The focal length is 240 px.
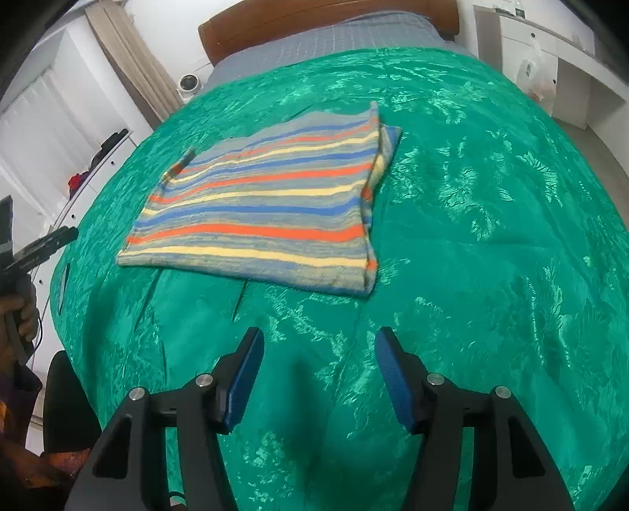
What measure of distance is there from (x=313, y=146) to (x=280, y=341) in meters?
0.222

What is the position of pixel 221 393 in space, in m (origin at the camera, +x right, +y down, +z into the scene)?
(-0.033, 0.044, 0.072)

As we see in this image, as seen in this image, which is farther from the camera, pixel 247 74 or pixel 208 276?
pixel 247 74

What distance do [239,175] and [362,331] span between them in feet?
0.795

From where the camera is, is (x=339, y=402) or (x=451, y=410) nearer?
(x=451, y=410)

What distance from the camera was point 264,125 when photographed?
389mm

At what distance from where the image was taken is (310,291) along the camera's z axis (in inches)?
7.31

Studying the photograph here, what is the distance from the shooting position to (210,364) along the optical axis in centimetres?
18.0

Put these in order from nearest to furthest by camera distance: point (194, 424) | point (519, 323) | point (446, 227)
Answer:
point (194, 424) < point (519, 323) < point (446, 227)

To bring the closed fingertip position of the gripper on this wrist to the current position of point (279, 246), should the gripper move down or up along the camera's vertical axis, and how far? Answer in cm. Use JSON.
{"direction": "up", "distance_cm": 5.5}

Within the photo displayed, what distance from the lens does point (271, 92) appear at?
1.722ft

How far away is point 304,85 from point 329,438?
0.663 m

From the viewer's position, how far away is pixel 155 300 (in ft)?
0.778

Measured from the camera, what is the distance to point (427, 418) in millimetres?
62

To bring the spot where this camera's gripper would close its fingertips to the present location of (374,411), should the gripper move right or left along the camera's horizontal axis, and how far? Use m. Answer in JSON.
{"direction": "right", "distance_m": 0.035}

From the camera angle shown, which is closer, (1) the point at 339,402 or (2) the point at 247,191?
(1) the point at 339,402

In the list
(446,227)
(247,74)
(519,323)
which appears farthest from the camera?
(247,74)

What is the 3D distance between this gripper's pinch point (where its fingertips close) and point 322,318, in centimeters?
4.3

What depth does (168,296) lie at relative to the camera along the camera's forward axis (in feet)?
0.770

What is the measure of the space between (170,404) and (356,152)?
26.0 centimetres

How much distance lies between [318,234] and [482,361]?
157 mm

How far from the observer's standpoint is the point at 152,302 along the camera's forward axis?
0.238 metres

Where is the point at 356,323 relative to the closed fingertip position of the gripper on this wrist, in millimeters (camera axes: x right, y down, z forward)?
(26, 1, 33)

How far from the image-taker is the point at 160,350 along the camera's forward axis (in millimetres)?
201

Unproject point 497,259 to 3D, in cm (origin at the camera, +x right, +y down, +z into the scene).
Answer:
(14.2, -0.7, 15.1)

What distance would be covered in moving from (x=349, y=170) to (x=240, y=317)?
0.171m

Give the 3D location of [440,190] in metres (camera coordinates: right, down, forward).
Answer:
(0.116, -0.074, 0.197)
